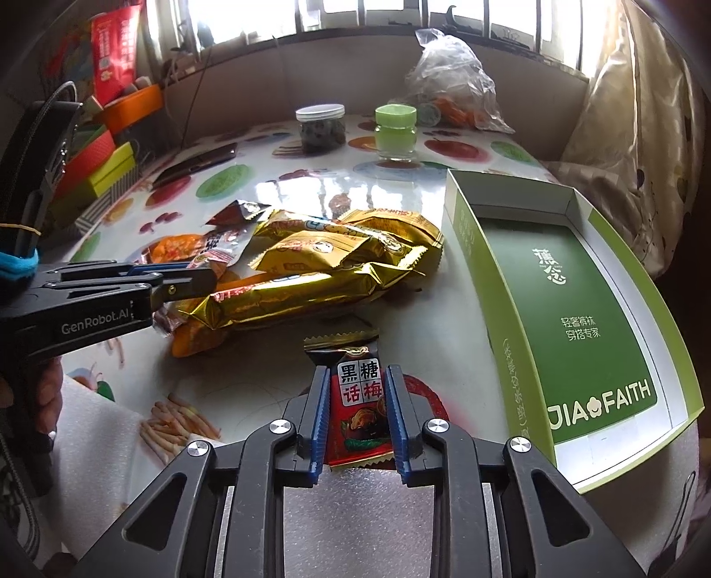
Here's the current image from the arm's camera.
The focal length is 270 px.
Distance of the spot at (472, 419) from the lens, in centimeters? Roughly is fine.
12 cm
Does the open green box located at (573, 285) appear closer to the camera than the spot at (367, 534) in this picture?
No
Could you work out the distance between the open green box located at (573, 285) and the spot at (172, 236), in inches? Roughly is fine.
14 in
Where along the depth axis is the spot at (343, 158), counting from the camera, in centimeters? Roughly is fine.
32 cm
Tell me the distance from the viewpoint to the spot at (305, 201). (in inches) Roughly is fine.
10 in
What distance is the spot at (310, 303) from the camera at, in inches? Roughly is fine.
6 in
